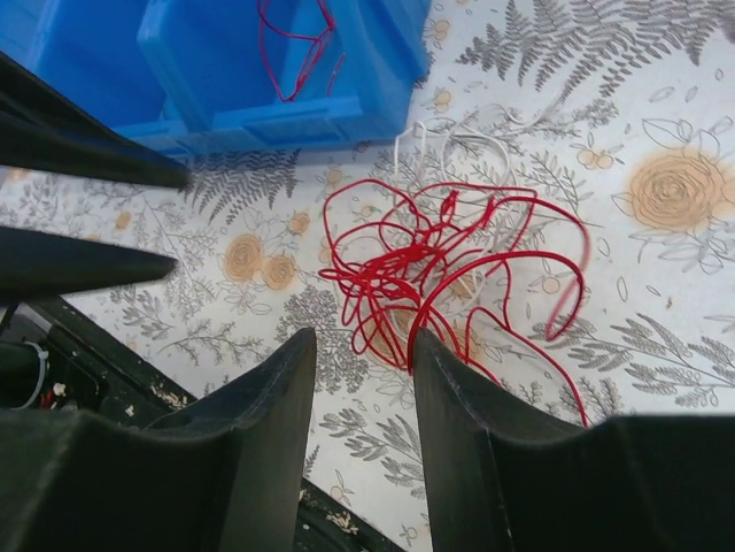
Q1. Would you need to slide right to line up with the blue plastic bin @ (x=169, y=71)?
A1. no

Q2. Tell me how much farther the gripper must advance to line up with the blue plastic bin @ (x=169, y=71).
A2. 21.8 centimetres from the fingertips.

